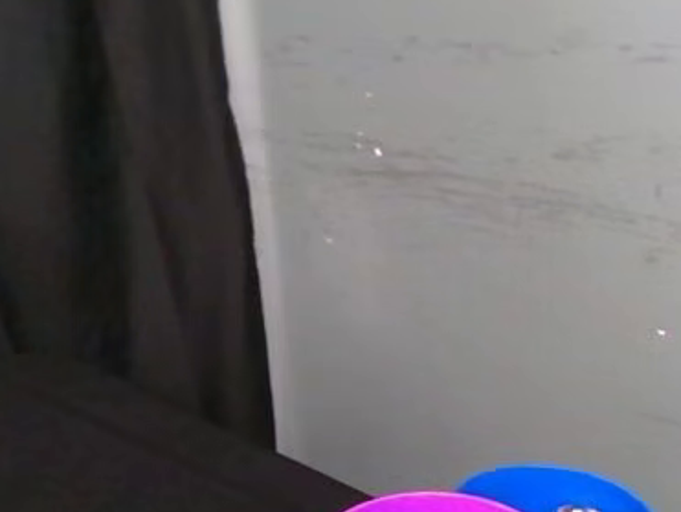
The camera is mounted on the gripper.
The distance from the camera to point x=615, y=171 comes out to 62.8 cm.
Out of point x=28, y=375 and point x=294, y=393, the one further from the camera is point x=294, y=393.
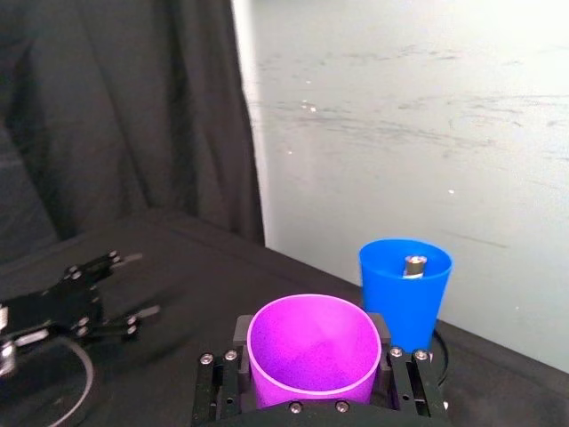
The distance from the camera to point x=117, y=78 comes out to 71.3 cm.
Out of the purple cup at x=309, y=349 and the blue cup at x=404, y=287, the one further from the camera is the blue cup.
